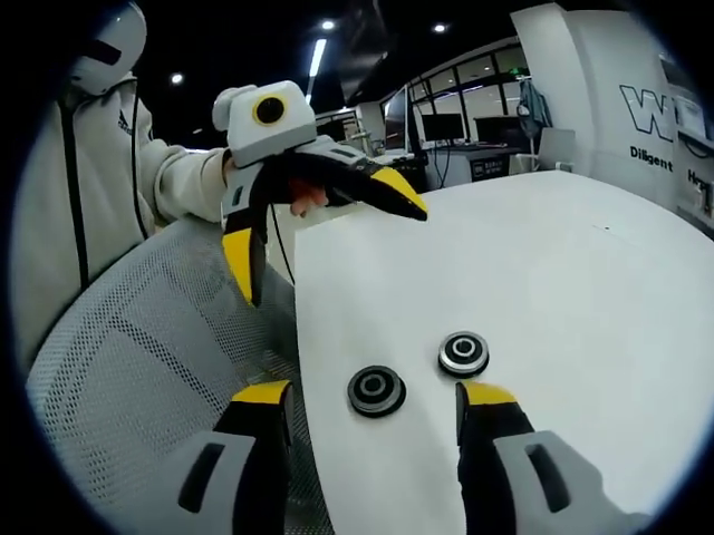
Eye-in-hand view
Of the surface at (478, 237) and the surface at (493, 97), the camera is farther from the surface at (493, 97).
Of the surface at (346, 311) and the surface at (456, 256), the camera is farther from the surface at (456, 256).
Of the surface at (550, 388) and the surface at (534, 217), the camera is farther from the surface at (534, 217).
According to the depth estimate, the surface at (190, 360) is 14.5cm from the camera.
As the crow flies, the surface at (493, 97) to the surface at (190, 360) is 395.8cm.
